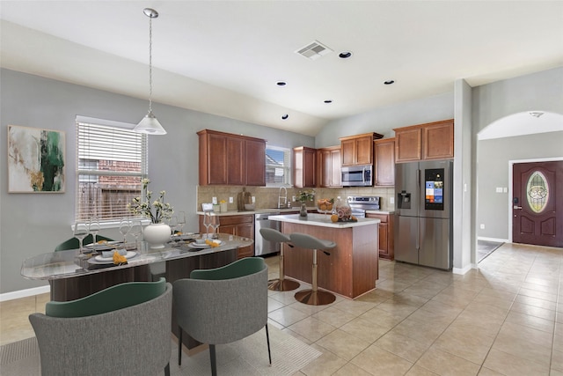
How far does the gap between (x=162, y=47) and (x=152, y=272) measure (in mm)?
2623

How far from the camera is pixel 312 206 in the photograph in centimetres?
701

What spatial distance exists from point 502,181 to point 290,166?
5.57 meters

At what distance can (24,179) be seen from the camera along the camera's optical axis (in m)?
3.39

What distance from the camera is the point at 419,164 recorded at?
15.7 feet

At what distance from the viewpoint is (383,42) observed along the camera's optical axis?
3186mm

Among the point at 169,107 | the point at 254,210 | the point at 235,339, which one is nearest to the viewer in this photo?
the point at 235,339

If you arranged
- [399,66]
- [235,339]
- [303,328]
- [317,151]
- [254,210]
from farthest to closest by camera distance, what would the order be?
[317,151]
[254,210]
[399,66]
[303,328]
[235,339]

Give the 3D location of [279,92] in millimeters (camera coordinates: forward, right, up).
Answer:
(4852, -40, 1730)

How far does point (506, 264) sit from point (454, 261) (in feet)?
4.60

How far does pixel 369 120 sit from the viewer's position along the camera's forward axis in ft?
20.1

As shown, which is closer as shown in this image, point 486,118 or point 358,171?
point 486,118

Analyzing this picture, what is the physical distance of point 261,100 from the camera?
5.30 metres

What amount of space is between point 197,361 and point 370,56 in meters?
3.87

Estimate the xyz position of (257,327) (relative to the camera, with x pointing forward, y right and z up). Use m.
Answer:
(1.90, -0.17, -0.98)

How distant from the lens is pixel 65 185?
3.68 metres

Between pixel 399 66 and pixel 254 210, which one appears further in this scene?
pixel 254 210

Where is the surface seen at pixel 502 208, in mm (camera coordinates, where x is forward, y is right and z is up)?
(7039, 5792, -530)

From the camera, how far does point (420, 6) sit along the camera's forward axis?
8.34ft

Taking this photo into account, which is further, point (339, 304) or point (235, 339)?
point (339, 304)

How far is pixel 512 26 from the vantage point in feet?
9.39

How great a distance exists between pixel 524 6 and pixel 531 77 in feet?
6.81

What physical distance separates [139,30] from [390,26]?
269 cm
